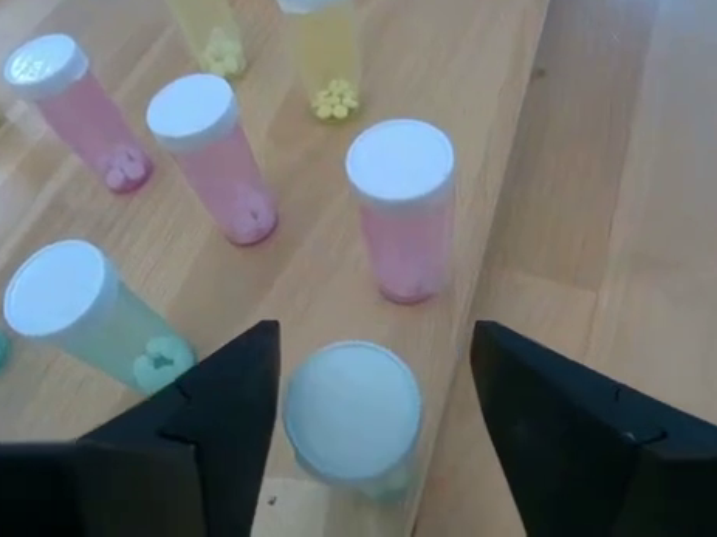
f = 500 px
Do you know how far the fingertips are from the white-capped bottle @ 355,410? 19mm
